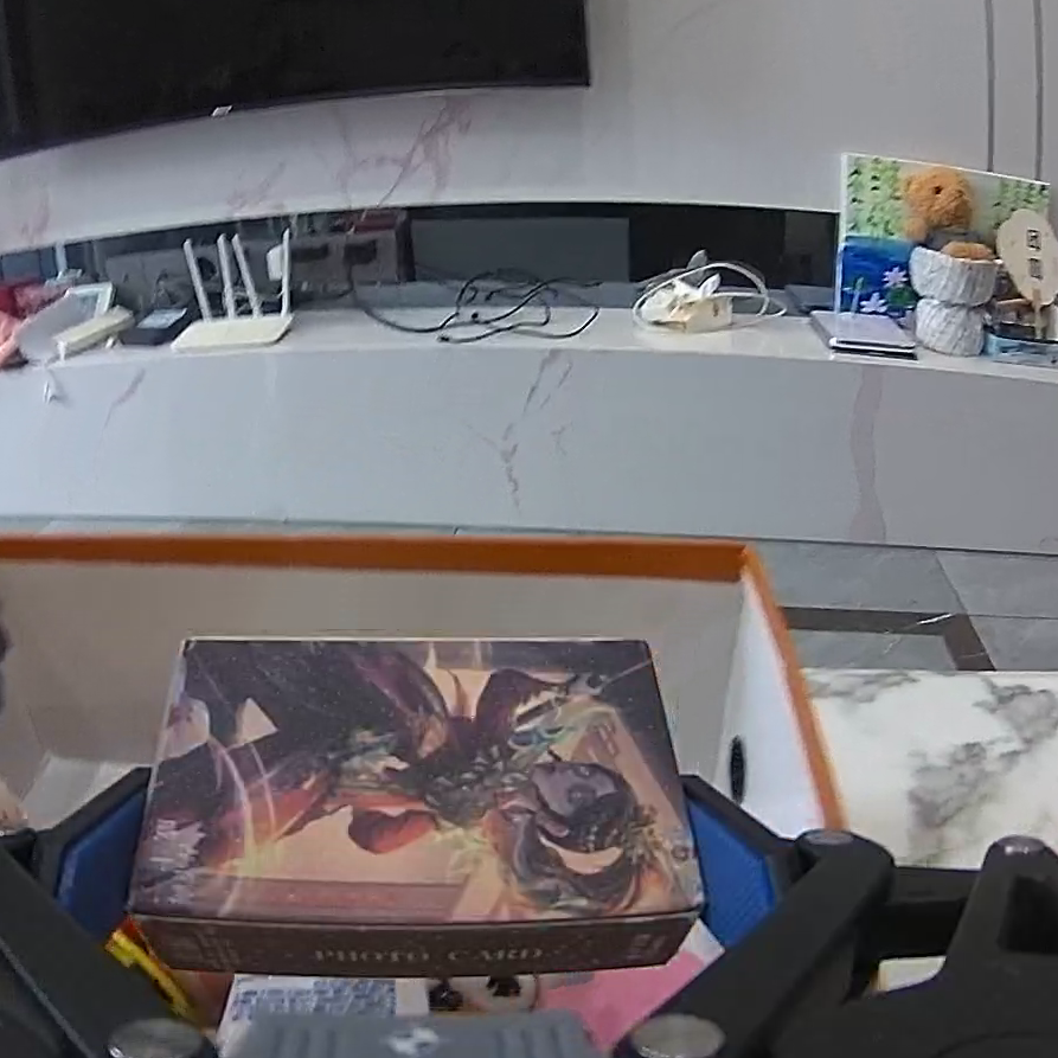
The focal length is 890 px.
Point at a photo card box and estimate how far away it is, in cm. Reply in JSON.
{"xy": [411, 794], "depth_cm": 12.0}
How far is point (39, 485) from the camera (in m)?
1.56
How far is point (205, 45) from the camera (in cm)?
124.7
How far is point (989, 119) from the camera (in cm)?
110.7
